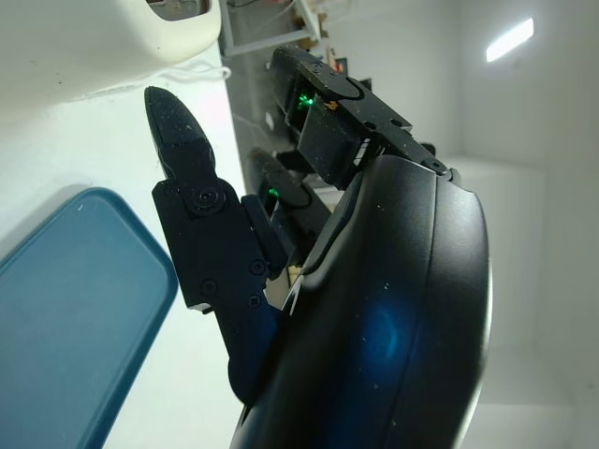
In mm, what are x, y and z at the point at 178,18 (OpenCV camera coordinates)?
(-59, -107, 148)

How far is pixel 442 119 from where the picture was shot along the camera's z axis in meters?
3.579

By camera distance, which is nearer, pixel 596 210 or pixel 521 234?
pixel 596 210

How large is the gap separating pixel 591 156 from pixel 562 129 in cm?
37.1

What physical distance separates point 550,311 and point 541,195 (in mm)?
1374

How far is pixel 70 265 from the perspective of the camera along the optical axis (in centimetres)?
23.0

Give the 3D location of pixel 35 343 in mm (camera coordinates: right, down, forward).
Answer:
(-184, 90, 199)

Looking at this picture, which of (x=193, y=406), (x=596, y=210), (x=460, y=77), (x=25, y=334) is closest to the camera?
(x=25, y=334)

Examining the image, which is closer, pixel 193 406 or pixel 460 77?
pixel 193 406

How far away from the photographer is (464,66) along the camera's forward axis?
335.7cm

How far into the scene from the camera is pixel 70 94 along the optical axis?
0.513ft

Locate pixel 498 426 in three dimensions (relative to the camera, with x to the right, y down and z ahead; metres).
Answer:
(2.574, 2.541, 3.364)

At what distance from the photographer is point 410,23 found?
3.360m

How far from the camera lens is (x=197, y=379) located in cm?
40.4

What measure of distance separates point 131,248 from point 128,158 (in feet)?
0.318

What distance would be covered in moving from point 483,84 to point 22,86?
13.906ft

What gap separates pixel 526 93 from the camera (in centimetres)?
286.5

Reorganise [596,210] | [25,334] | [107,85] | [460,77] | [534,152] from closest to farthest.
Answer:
1. [107,85]
2. [25,334]
3. [596,210]
4. [534,152]
5. [460,77]

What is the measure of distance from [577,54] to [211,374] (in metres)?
3.639

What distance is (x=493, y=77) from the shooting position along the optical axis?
10.320ft

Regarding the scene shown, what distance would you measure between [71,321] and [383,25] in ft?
13.982

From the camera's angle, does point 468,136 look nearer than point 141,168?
No

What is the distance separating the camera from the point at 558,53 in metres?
2.477
